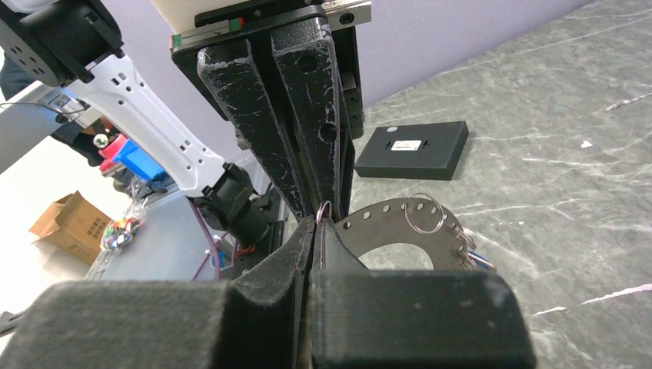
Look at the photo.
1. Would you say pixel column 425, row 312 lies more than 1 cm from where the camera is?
Yes.
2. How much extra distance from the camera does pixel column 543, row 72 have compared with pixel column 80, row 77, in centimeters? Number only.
17.5
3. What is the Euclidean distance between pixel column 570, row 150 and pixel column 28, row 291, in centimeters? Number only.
298.9
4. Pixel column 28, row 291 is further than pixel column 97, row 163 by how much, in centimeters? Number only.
79.4
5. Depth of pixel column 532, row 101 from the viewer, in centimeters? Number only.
49.6
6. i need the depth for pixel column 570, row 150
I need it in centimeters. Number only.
40.8
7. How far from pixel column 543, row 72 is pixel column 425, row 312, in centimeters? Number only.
62.6
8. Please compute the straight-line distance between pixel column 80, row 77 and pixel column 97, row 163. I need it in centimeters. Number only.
124.4
